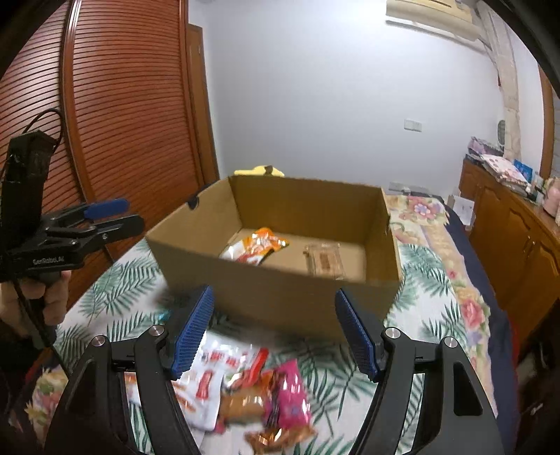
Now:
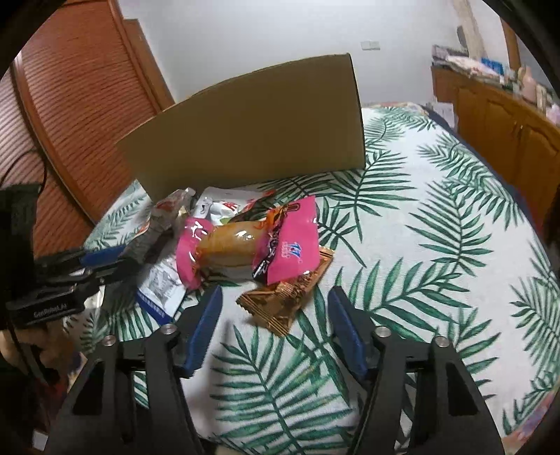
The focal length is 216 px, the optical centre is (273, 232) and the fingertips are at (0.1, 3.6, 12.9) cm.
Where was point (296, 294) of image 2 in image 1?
[283, 445]
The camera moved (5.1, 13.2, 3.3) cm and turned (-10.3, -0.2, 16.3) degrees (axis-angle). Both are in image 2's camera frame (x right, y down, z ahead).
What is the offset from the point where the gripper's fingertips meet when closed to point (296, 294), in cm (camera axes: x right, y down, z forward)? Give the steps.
Match in image 1: (283, 445)
Lens distortion: too large to triangulate
Estimated depth ≈ 12.1 cm
Right of the camera = (x - centre x) × depth / focal length = (296 - 273) × 12.1 / 216 = 1.3 cm
Down from the camera = (y - centre y) × depth / focal length = (294 - 232) × 12.1 / 216 = 3.5 cm
Offset = (right, down, depth) - fingertips = (1.3, 3.5, 12.1) - (0.1, 3.6, 12.9) = (1.2, -0.1, -0.8) cm
Would closing now pinch that exact spot? yes
